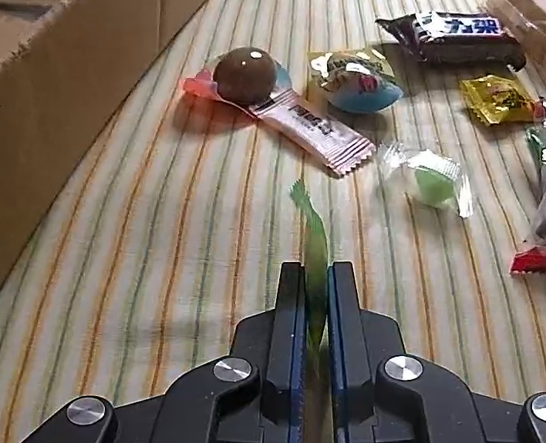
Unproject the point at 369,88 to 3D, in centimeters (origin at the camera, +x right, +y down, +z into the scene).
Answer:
(3.8, -5.1, 17.8)

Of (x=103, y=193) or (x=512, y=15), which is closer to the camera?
(x=103, y=193)

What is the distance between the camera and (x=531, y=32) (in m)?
0.222

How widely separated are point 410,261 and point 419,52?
0.110m

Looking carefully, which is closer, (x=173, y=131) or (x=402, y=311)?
(x=402, y=311)

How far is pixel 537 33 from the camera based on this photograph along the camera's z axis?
0.218 metres

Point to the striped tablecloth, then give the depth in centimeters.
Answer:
(139, 243), 14.2 centimeters

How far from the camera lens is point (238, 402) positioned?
81mm

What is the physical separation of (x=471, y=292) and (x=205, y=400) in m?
0.096

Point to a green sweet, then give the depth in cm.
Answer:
(428,182), 15.7 cm

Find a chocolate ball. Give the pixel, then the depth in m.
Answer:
(247, 77), 0.184 m

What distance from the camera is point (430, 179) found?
157 millimetres

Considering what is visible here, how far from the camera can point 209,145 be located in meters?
0.172

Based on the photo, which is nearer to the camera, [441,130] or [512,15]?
[441,130]

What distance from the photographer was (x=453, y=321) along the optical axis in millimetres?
133

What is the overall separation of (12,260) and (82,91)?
58 millimetres

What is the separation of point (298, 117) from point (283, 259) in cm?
6.3

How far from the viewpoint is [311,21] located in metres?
0.232

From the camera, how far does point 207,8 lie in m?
0.234

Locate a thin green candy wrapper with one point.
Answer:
(312, 235)

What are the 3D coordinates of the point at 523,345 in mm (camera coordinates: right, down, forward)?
(75, 40, 128)
